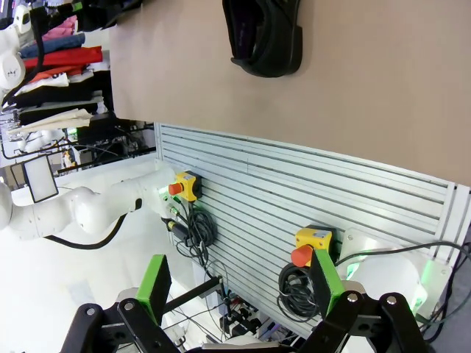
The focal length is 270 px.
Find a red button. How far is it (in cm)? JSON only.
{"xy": [302, 255], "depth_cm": 50.7}
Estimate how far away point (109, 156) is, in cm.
330.5
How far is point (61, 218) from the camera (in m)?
0.726
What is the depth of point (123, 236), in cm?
131.3
